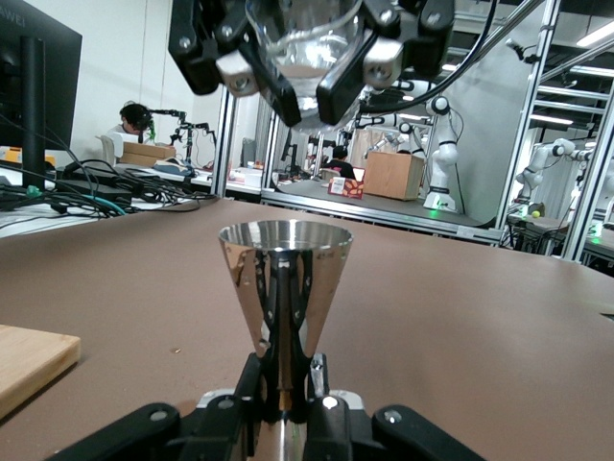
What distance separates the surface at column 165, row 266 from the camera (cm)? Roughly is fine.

The surface at column 165, row 266 sits about 52 cm away.

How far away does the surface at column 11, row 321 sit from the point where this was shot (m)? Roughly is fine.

It's roughly 0.32 m from the lens.

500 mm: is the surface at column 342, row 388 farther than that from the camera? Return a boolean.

False

